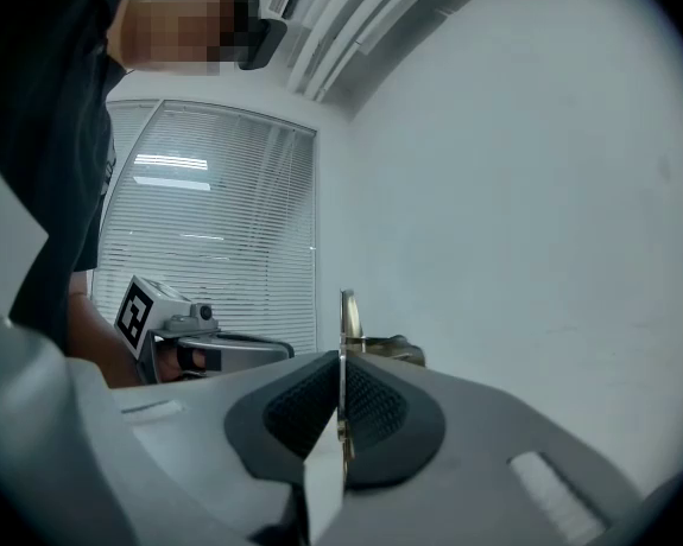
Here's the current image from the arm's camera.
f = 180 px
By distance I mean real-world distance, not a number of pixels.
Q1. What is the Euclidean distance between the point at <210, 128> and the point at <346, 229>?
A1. 1014 millimetres.

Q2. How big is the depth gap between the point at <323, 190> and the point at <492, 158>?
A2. 567 millimetres.

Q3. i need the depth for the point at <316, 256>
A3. 928 millimetres.

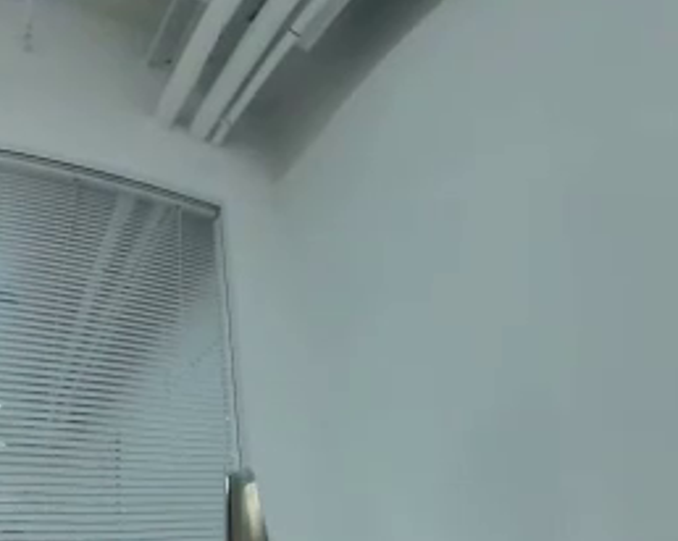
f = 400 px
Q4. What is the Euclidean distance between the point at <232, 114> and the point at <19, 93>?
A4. 812 millimetres.

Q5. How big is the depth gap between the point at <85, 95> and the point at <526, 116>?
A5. 378 millimetres.

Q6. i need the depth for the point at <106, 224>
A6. 1151 millimetres.

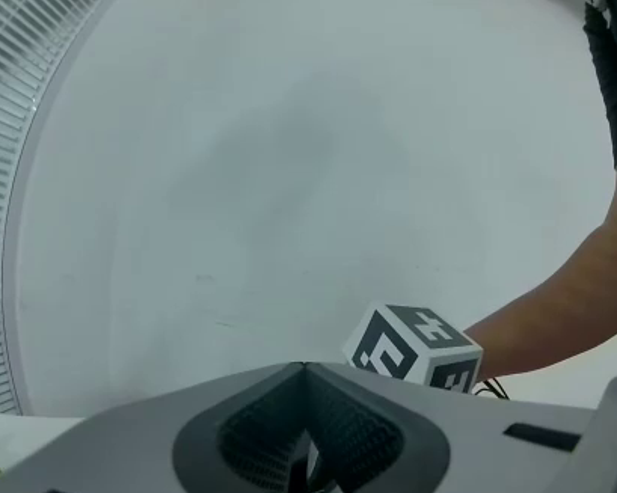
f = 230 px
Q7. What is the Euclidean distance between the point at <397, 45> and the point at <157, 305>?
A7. 982 millimetres.

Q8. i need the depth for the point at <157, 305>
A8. 530 millimetres.

